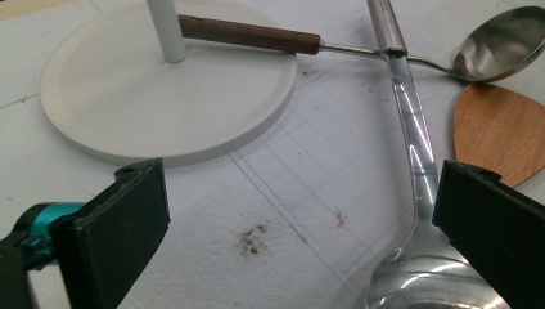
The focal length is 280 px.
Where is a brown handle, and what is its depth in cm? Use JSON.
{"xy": [205, 28], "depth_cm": 23.2}
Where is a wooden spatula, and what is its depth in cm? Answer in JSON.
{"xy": [498, 116], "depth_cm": 22.2}
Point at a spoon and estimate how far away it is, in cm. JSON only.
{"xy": [504, 45], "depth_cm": 23.1}
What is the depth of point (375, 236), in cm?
16.9
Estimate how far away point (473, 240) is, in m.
0.080
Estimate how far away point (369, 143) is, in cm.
20.9
